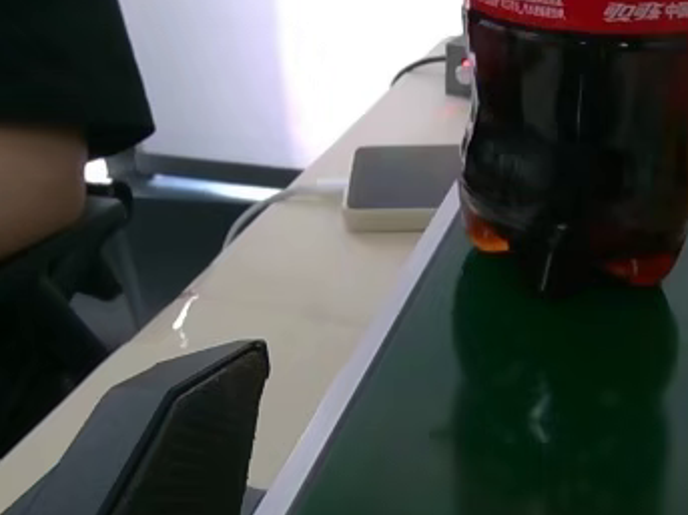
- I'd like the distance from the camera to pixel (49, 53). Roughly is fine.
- I'd say 20in.
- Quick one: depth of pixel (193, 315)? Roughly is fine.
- Close to 13in.
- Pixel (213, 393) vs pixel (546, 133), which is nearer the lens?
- The nearer one is pixel (213, 393).
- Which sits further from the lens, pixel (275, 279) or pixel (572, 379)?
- Pixel (275, 279) is further away.
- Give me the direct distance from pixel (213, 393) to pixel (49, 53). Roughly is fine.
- Estimated: 19in.
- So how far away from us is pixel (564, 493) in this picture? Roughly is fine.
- Roughly 5in from the viewpoint.
